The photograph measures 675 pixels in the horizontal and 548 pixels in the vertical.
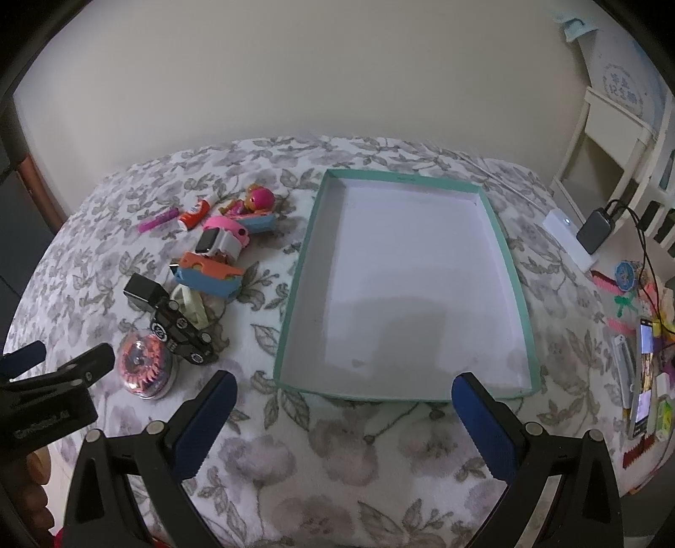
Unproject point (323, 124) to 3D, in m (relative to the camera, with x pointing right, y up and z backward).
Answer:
(-0.039, 0.367, -0.466)

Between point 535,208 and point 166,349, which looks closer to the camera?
point 166,349

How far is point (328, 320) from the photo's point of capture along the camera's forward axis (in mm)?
246

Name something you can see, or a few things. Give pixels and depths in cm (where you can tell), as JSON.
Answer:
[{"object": "empty teal-rimmed tray", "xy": [301, 270], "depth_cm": 26.1}, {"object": "black toy car", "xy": [182, 333], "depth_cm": 19.8}, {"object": "white power strip", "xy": [568, 238]}, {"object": "dark adapter", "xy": [595, 230]}, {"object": "pink-strapped watch", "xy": [222, 236], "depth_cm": 25.0}, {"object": "black charger block", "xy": [144, 291], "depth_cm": 22.5}]

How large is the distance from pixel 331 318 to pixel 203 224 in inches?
9.78

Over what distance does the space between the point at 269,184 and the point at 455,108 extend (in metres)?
0.404

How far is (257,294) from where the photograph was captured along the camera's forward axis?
26.6cm

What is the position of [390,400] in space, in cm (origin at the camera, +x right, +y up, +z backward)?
(3.9, -8.4, -19.6)

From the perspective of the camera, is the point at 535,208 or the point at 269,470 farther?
the point at 535,208

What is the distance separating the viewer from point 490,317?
243mm

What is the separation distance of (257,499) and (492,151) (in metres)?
0.694

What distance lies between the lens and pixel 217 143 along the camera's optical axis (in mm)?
504

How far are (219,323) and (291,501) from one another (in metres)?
0.185

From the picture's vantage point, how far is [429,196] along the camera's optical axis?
34.7 cm

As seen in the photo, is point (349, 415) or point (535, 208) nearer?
point (349, 415)

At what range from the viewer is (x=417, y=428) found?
192 millimetres

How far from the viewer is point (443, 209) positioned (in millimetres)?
332

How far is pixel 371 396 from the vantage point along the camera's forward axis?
0.681 feet
